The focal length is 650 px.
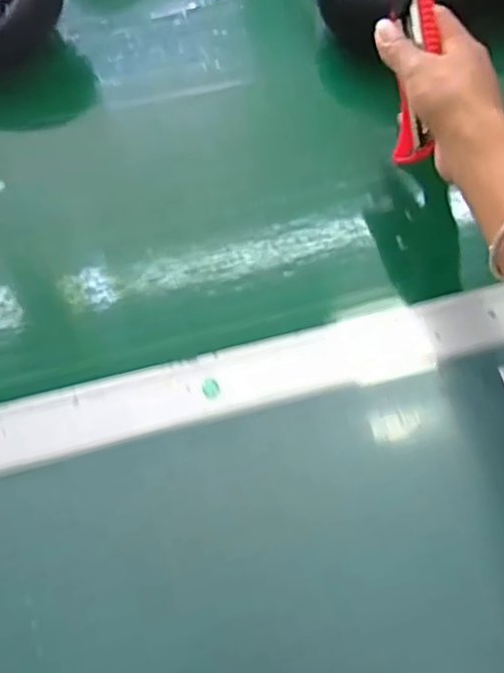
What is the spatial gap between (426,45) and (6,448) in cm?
35.6

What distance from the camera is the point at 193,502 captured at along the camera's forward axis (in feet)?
1.423

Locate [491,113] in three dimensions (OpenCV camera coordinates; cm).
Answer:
(13.1, -12.1, 34.1)

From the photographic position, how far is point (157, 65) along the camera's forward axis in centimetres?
56.6

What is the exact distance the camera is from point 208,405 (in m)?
0.387

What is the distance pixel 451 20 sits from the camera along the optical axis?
0.405 m

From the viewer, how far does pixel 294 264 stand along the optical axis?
0.441 meters

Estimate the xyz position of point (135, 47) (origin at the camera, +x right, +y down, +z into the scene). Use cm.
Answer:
(-9.8, -25.3, 58.2)

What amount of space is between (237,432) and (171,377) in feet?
0.241

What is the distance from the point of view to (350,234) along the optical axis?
45.0cm

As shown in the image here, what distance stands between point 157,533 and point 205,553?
0.111 ft

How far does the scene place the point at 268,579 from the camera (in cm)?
42.8

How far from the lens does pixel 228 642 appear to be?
41.4 centimetres

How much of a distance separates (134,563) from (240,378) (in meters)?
0.136

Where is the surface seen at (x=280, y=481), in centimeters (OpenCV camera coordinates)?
(2.2, 9.8, 44.1)

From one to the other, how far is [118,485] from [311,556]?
0.134 m

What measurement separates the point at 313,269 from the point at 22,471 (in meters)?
0.220

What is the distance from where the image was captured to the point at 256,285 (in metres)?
0.439
